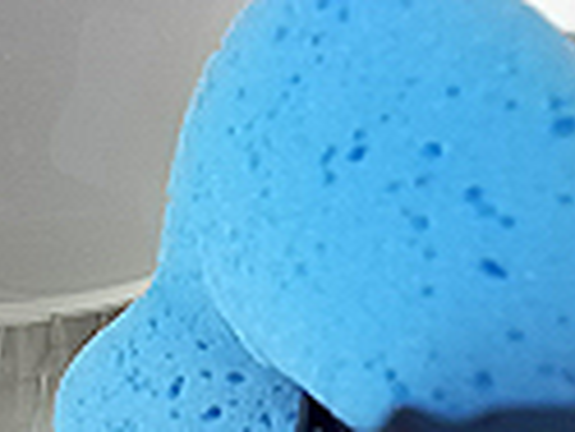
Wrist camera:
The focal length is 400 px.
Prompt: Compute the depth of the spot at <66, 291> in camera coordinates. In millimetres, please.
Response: 322 millimetres

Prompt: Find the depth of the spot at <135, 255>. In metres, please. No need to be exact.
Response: 0.34 metres

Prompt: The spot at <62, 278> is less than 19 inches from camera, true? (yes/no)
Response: yes

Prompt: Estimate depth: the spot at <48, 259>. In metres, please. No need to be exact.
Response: 0.31 metres

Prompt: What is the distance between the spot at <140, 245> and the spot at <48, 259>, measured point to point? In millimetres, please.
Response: 70 millimetres

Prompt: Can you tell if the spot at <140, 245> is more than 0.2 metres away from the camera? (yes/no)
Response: yes

